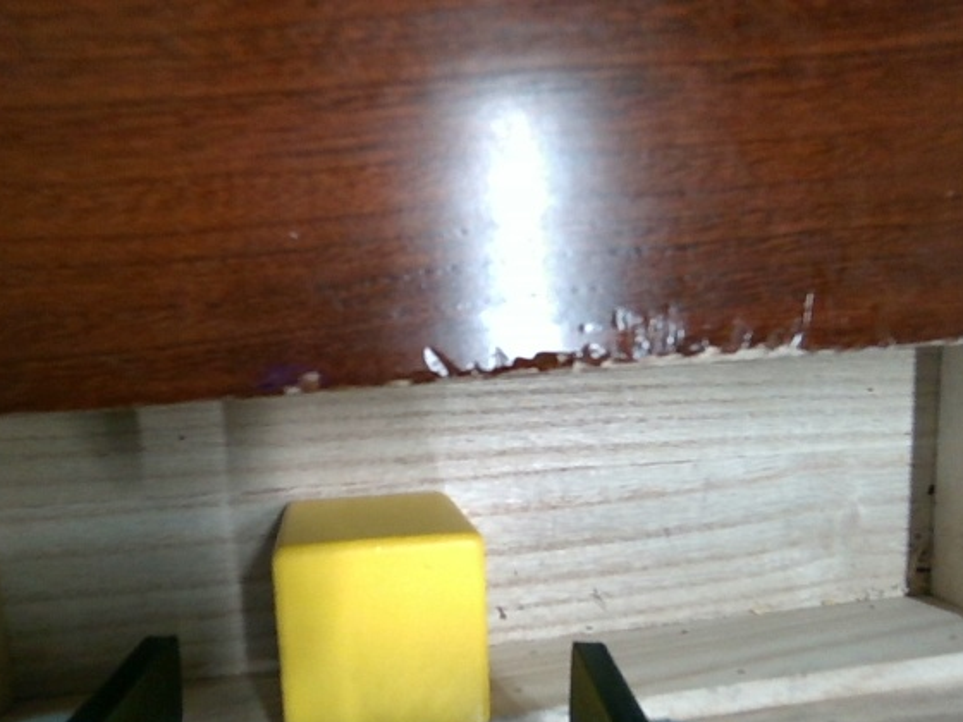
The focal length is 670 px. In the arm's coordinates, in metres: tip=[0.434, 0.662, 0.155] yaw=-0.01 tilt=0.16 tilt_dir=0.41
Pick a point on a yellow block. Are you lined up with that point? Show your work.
Yellow block: at (380, 621)
Going straight down, the gripper lands at: (381, 657)
Offset right in the image ~ -0.001 m
Offset up in the image ~ 0.013 m
Image right, in the arm's axes = (cos(yaw), sin(yaw)) = (cos(-0.01), sin(-0.01)) = (1.000, -0.010)
Image up, in the arm's axes = (-sin(yaw), cos(yaw)) = (0.010, 1.000)
Move = offset right * image right + offset up * image up = -0.001 * (1.000, -0.010) + 0.013 * (0.010, 1.000) = (-0.001, 0.013) m
Goal = tip + move = (0.434, 0.662) + (-0.001, 0.013) = (0.433, 0.675) m
Length of the move = sqrt((-0.001)**2 + 0.013**2) = 0.013 m
Lined up (within 0.02 m)? 0.013 < 0.02, so yes
